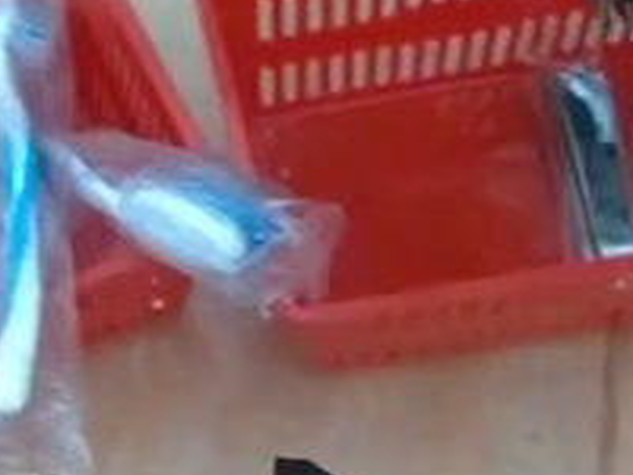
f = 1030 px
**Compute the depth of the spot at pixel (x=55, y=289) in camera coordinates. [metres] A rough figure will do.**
Close to 0.22 metres.

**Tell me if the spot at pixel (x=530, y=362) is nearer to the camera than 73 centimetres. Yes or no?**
yes

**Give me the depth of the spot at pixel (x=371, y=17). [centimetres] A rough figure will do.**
The spot at pixel (x=371, y=17) sits about 31 centimetres away.

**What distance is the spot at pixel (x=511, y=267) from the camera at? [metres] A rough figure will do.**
0.31 metres.

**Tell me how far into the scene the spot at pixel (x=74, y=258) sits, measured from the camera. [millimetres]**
The depth is 244 millimetres.

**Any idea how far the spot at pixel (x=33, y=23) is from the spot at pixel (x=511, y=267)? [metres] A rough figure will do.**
Around 0.15 metres, point to point.

